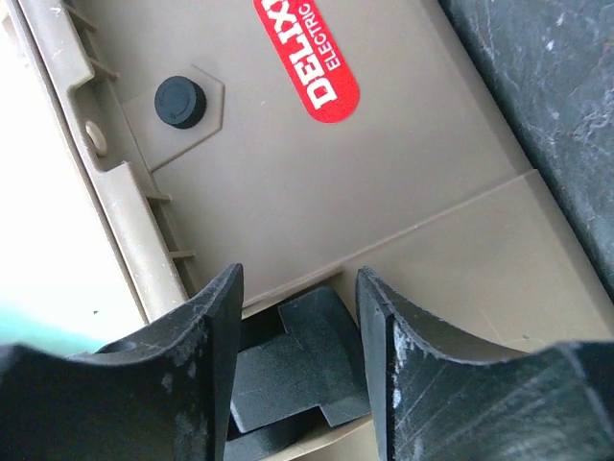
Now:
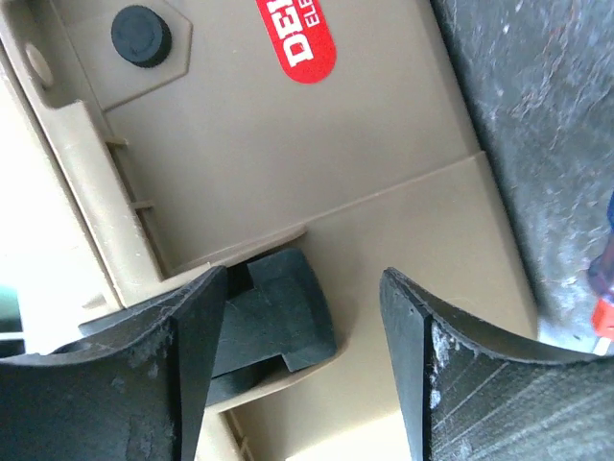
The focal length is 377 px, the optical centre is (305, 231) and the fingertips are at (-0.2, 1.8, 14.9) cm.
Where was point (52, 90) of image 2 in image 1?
[106, 157]
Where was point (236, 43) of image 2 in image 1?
[263, 96]
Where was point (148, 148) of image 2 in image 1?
[189, 201]
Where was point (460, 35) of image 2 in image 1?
[501, 59]
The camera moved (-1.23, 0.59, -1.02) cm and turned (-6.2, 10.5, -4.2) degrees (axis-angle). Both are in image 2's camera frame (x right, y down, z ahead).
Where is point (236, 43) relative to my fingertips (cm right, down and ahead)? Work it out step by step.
Match in image 1: (263, 96)
Lens distortion: small
Without the rotation = (263, 96) rotated by (6.2, -10.5, 4.2) degrees = (200, 36)
Disparity in x = 200 - 236 = -36 px
Pixels from centre = 200 - 305 = -105 px
Depth = (focal length * move right - pixels from centre * move ahead) / disparity = (377 * (-1.23) - (-105) * (-1.02)) / (-36) = (-463.71 - 107.1) / (-36) = -570.81 / (-36) = 15.9 cm
Right of the camera = (x - centre x) * depth / focal length = (236 - 305) * 15.9 / 377 = -2.9 cm
Down from the camera = (y - centre y) * depth / focal length = (43 - 231) * 15.9 / 377 = -7.9 cm
Offset = (right, down, depth) - fingertips = (-2.9, -7.9, 15.9) - (-0.2, 1.8, 14.9) = (-2.7, -9.7, 1.0) cm
Between the fingers? no
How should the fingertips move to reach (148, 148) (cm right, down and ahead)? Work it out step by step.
Match in image 1: (189, 201)
Lens distortion: small
Without the rotation = (189, 201) rotated by (6.2, -10.5, 4.2) degrees = (110, 143)
Disparity in x = 110 - 148 = -38 px
Pixels from centre = 110 - 305 = -195 px
Depth = (focal length * move right - pixels from centre * move ahead) / disparity = (377 * (-1.23) - (-195) * (-1.02)) / (-38) = (-463.71 - 198.9) / (-38) = -662.61 / (-38) = 17.4 cm
Right of the camera = (x - centre x) * depth / focal length = (148 - 305) * 17.4 / 377 = -7.2 cm
Down from the camera = (y - centre y) * depth / focal length = (148 - 231) * 17.4 / 377 = -3.8 cm
Offset = (right, down, depth) - fingertips = (-7.2, -3.8, 17.4) - (-0.2, 1.8, 14.9) = (-7.0, -5.6, 2.5) cm
Between the fingers? no
